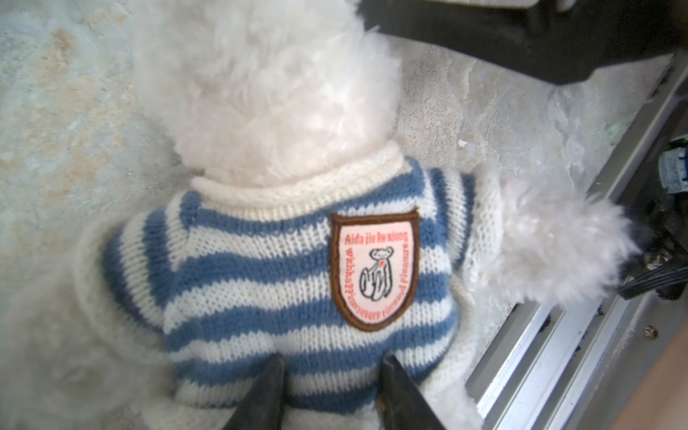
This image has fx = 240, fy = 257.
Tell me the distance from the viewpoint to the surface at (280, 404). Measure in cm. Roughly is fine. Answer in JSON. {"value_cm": 8}
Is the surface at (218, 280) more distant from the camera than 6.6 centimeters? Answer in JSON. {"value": true}
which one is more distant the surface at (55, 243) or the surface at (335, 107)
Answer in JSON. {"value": "surface at (55, 243)"}
